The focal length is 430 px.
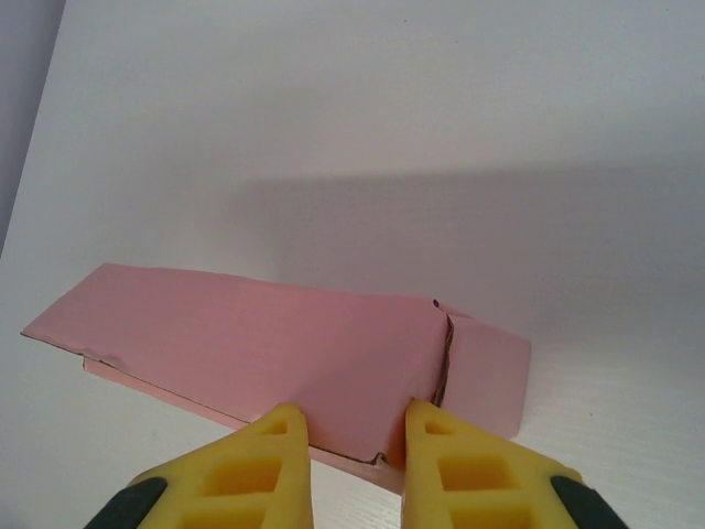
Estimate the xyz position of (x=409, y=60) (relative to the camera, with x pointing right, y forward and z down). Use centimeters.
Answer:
(3.0, 23.7, -11.3)

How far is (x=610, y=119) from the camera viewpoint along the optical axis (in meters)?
0.176

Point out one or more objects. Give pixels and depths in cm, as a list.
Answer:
- paper box [255,343]: 11.3 cm

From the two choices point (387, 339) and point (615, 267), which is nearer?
point (387, 339)

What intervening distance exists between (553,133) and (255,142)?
19.1cm

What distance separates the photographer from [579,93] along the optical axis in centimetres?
18.4

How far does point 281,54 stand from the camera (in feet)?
0.977

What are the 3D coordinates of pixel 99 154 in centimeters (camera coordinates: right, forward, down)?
(-25.0, 41.8, -10.7)

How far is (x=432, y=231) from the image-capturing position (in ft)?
0.688

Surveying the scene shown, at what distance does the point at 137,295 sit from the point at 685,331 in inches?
7.61

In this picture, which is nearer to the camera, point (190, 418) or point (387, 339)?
point (387, 339)

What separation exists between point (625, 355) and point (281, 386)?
131 millimetres

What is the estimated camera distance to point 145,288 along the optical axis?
153 millimetres

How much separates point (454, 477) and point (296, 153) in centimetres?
23.1

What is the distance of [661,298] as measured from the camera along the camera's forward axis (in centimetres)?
15.5

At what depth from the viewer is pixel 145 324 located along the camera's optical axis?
13.7 centimetres

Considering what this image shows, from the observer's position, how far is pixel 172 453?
0.279m

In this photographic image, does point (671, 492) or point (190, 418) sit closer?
point (671, 492)
